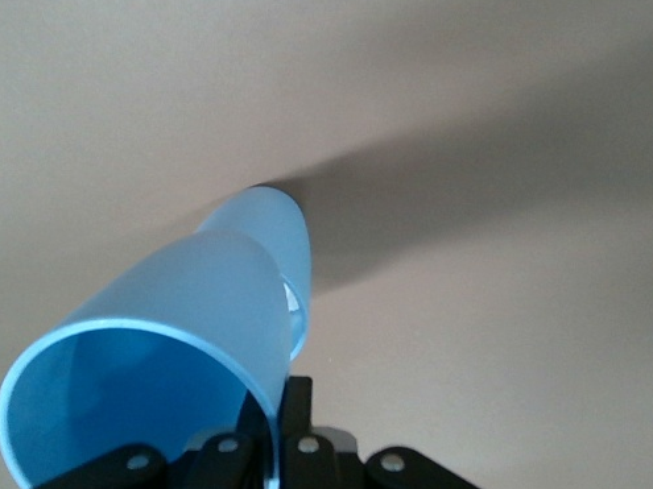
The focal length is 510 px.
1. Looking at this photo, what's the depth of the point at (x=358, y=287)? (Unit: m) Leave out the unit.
0.362
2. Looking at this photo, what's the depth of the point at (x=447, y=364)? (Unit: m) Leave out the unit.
0.391
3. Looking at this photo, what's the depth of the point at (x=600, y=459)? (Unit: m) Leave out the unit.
0.429
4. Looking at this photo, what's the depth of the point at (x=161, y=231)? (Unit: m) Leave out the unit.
0.350
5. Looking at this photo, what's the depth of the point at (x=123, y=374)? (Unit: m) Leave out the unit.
0.185
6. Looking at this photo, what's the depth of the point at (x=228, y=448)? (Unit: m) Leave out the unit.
0.117
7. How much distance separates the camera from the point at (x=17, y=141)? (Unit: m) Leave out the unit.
0.324
